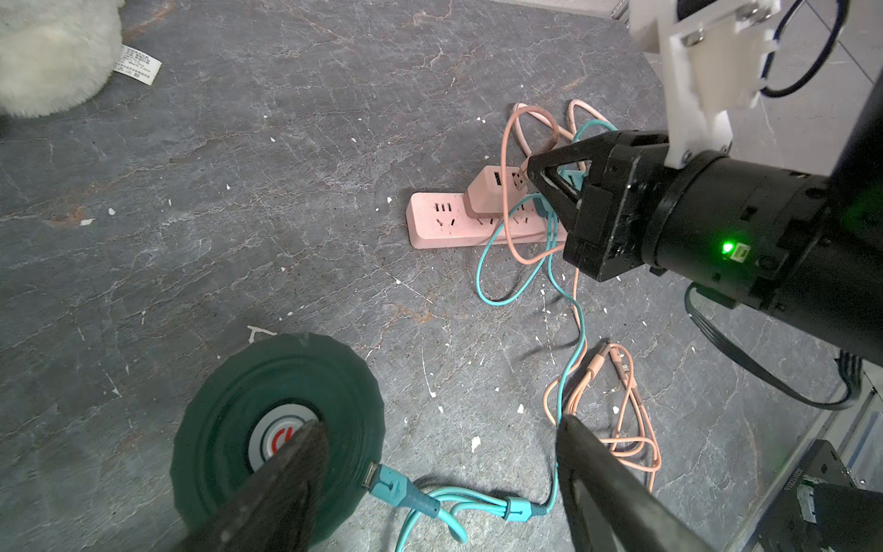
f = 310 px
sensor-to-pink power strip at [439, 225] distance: 28.1 cm
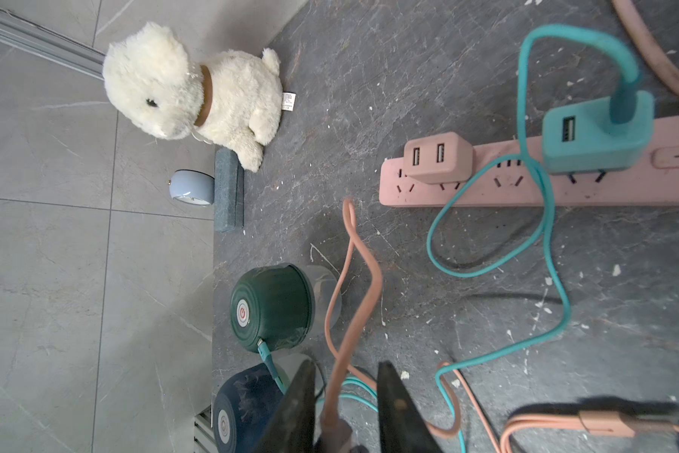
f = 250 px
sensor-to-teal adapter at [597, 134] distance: 12.6 cm
